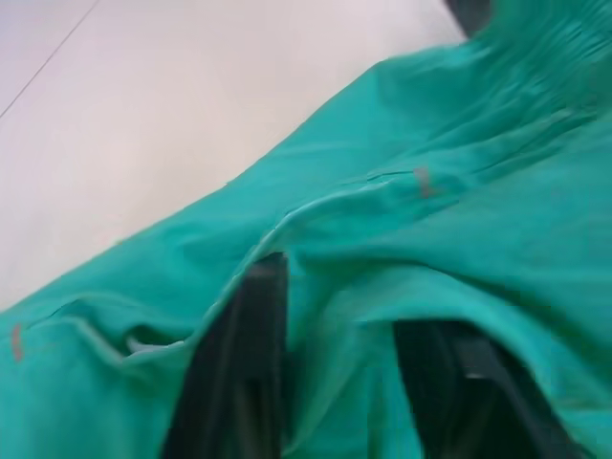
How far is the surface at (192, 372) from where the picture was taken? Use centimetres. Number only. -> 6.2
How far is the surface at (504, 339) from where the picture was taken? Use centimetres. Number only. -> 6.1
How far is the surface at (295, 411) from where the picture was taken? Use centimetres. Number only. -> 7.6
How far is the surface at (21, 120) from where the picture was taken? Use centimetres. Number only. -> 23.7
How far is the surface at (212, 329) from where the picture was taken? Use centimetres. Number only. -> 6.7
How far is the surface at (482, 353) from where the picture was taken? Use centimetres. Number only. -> 6.0
